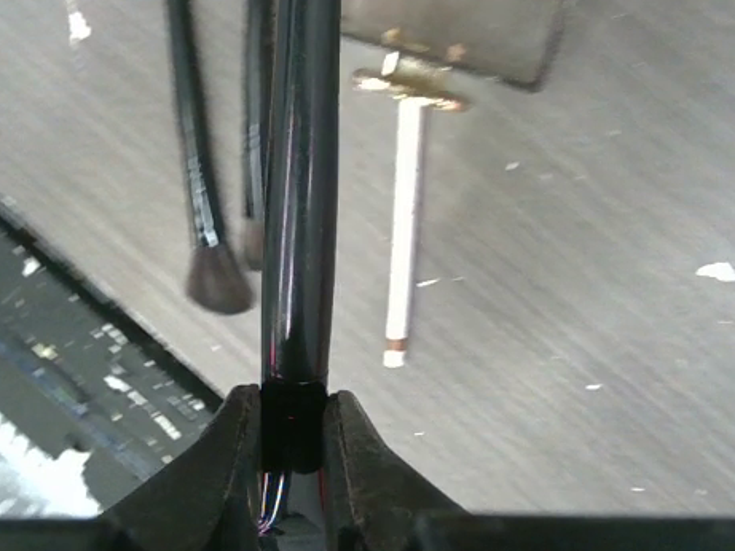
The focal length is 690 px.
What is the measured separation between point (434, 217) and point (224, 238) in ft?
0.309

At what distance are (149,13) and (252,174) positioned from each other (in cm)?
8.0

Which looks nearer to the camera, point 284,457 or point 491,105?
point 284,457

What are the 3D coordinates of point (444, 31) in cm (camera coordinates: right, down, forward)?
(2.7, -8.9, 26.1)

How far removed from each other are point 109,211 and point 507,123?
7.33 inches

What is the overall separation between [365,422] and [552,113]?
0.586 feet

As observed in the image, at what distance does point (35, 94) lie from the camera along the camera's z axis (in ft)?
1.032

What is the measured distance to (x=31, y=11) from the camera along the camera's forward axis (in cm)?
30.3

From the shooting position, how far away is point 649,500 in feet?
0.962

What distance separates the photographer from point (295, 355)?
0.140m

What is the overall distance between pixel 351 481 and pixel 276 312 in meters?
0.059

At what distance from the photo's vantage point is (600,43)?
0.250 meters

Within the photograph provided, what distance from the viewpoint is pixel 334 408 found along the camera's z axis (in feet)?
0.407

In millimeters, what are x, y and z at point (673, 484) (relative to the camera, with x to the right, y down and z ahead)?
(125, 86, 289)

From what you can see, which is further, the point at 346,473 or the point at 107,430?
the point at 107,430

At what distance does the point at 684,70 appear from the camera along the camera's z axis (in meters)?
0.246

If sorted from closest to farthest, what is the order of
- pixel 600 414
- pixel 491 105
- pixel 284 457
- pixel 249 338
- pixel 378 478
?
pixel 378 478 → pixel 284 457 → pixel 491 105 → pixel 600 414 → pixel 249 338

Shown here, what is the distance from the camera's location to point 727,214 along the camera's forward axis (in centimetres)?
25.5

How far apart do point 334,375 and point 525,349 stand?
86 millimetres

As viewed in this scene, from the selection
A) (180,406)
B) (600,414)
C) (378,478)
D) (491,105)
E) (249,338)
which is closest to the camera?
(378,478)

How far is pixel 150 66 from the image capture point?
29.6 centimetres

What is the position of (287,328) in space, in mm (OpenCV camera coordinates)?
(-17, 11, 141)
